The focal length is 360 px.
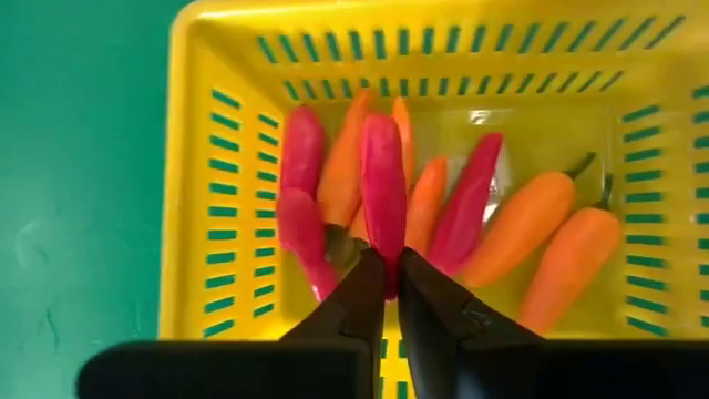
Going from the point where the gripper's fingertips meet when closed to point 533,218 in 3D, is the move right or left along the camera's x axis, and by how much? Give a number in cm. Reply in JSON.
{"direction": "right", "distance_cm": 5.0}

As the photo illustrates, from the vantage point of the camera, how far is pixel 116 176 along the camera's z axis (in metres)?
0.155

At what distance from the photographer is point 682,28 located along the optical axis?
0.090 meters

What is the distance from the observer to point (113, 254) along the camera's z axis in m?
0.152

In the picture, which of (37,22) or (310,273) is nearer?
(310,273)

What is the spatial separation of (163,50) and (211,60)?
72 millimetres

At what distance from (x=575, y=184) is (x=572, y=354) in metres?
0.111

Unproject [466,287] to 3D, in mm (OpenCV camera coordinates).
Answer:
(39, 30, 128)

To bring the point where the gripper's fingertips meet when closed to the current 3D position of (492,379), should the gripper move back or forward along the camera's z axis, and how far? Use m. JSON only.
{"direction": "back", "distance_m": 0.065}

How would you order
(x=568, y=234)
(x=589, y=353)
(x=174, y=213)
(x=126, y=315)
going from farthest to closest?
(x=126, y=315)
(x=568, y=234)
(x=174, y=213)
(x=589, y=353)

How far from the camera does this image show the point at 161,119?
0.507 ft

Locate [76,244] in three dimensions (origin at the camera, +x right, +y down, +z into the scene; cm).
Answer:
(-12.2, 1.8, 15.5)

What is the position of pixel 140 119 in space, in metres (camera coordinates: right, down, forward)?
(-0.095, -0.037, 0.156)

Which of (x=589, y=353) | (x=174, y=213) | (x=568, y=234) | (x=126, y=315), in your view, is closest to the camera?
(x=589, y=353)

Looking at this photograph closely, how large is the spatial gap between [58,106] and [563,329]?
0.228 m

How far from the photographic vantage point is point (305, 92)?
5.14 inches

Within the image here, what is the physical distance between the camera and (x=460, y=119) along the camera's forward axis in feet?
0.443

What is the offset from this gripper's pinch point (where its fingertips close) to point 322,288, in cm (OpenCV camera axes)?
(-2.2, 1.1, 1.7)

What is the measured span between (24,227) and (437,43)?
0.618ft

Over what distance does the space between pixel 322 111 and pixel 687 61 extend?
0.365 ft

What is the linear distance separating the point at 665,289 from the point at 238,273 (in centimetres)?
13.1

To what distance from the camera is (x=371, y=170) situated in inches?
3.81

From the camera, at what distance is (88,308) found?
0.152 meters

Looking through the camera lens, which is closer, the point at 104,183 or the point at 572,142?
the point at 572,142

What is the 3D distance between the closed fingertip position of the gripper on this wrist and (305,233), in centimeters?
3.4

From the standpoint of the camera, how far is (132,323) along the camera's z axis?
0.488 ft

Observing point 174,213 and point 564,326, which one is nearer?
point 174,213
